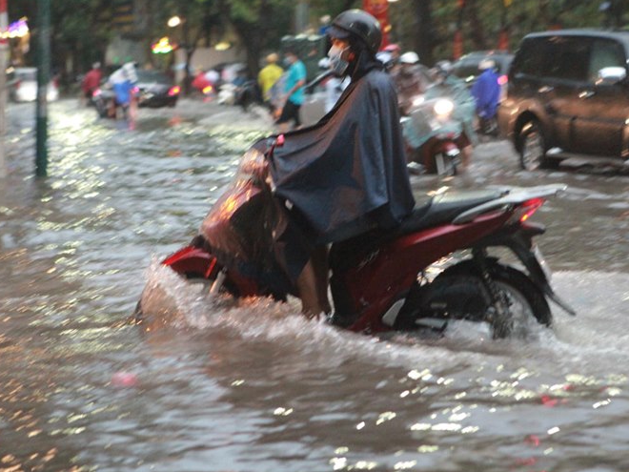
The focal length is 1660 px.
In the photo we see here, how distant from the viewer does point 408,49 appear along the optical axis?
53.3 m

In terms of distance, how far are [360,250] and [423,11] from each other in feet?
84.9

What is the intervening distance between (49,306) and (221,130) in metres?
26.6

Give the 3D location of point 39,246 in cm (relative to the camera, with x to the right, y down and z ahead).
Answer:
(-223, 8, 1349)

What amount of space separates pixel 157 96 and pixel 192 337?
150ft

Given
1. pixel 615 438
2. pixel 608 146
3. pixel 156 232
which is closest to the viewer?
pixel 615 438

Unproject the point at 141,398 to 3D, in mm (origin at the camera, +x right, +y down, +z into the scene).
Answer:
(-762, 714, 7336)

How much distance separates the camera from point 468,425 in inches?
259

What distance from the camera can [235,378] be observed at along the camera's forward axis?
25.4ft

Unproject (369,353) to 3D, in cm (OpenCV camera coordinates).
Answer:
(27, 57, 802)

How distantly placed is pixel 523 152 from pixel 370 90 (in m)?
14.1

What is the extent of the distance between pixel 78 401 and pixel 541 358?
2176mm

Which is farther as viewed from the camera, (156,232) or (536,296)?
(156,232)

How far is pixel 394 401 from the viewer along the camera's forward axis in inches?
279

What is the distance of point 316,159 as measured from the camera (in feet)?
26.7

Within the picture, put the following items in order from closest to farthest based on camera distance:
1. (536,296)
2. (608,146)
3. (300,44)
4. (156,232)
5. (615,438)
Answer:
(615,438)
(536,296)
(156,232)
(608,146)
(300,44)

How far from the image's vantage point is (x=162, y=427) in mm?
6716

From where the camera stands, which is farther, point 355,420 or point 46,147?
point 46,147

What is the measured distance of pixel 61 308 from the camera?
33.3ft

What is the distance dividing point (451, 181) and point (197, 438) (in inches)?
532

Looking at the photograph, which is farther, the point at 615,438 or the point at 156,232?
the point at 156,232

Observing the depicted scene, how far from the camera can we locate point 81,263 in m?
12.3

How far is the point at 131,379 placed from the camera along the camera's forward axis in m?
7.78
